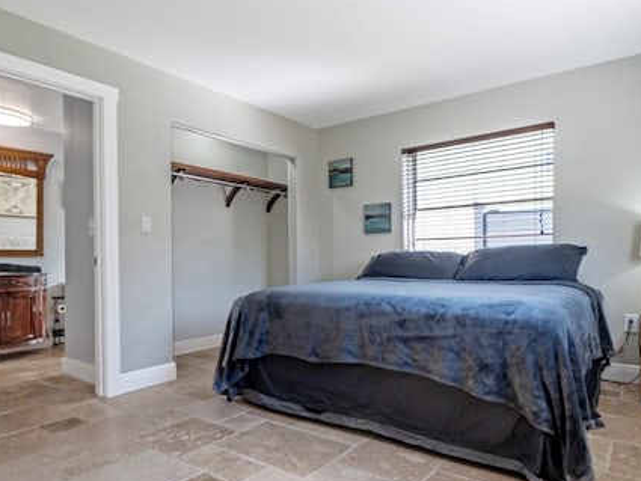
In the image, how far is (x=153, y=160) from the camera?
3.55m

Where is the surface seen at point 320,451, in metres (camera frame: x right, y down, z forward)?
(0.00, 1.03, 2.15)

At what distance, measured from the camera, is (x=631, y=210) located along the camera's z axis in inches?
138

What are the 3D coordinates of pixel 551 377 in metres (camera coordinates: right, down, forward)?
(0.90, 0.54, 1.76)

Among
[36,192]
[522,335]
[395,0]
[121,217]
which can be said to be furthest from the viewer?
[36,192]

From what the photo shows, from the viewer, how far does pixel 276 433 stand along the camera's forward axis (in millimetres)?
2390

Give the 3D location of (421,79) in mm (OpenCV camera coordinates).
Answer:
(855, -1361, 3977)

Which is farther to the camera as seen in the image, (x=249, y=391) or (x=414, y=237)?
(x=414, y=237)

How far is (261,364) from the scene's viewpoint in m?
2.87

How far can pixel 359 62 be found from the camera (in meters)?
3.62

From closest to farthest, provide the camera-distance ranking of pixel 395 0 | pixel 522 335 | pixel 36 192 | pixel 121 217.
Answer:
pixel 522 335 → pixel 395 0 → pixel 121 217 → pixel 36 192

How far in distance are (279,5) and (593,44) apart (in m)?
2.28

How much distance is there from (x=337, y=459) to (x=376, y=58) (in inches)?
112

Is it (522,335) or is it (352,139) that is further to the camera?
(352,139)

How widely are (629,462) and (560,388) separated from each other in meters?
0.69

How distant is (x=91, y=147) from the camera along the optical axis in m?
3.58

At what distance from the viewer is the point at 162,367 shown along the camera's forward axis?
3477 millimetres

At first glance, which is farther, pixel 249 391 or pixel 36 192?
pixel 36 192

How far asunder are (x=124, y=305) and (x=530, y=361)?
106 inches

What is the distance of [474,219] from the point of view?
429cm

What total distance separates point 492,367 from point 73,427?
2.27 m

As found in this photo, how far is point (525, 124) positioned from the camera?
158 inches

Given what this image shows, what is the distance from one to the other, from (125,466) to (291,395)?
103 cm
